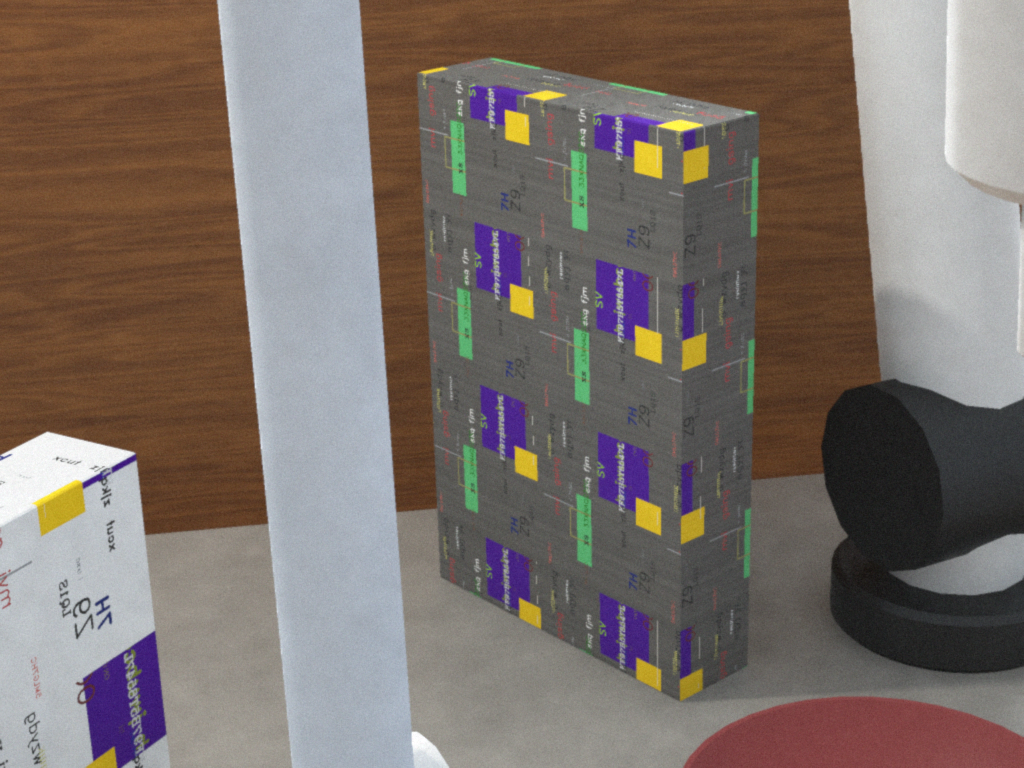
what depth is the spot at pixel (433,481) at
Roughly 1.310 m.
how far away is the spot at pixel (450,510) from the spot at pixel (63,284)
Just about 0.308 m.
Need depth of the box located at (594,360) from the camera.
0.980 m, roughly.
